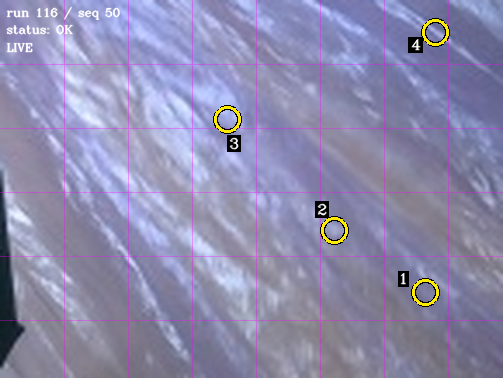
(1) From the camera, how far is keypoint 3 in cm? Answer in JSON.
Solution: {"result_cm": 14.5}
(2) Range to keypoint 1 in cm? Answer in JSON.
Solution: {"result_cm": 12.9}
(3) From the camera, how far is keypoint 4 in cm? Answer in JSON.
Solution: {"result_cm": 15.3}
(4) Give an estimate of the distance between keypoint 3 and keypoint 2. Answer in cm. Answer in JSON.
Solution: {"result_cm": 3.0}
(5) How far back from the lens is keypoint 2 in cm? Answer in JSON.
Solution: {"result_cm": 13.4}
